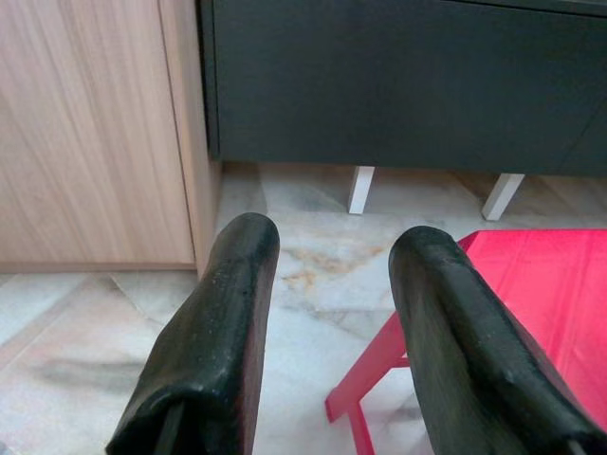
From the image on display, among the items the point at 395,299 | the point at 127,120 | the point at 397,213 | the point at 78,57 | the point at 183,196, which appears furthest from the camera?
the point at 397,213

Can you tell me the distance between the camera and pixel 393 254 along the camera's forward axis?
0.106m

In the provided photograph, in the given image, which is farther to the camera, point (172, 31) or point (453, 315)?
point (172, 31)

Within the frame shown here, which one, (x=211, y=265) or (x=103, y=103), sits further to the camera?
(x=103, y=103)

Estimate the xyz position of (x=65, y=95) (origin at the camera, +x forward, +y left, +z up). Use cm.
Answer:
(50.2, 31.2, 16.8)

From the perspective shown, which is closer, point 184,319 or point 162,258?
point 184,319

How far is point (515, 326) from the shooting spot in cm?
6.3

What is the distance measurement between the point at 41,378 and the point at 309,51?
71.7 cm

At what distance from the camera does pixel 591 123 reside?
2.667 ft

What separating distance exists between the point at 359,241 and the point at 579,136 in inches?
21.08

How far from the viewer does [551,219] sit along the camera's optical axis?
44.42 inches

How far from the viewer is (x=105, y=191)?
2.005 ft

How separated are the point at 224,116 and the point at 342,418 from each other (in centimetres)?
57.6

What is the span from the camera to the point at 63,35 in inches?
17.86

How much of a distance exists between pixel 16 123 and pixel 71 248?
249 mm

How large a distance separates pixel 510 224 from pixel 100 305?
1.056m

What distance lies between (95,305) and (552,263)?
77.1 cm

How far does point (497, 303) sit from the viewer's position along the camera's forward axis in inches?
2.65

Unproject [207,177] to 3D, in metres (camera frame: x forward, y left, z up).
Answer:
(0.761, 0.193, 0.092)

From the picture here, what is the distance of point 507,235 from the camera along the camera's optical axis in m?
0.355

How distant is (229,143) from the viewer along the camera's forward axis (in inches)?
29.95

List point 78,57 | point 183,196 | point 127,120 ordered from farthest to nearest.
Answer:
point 183,196 → point 127,120 → point 78,57

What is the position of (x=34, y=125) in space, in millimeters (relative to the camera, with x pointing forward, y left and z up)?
(528, 371, 135)
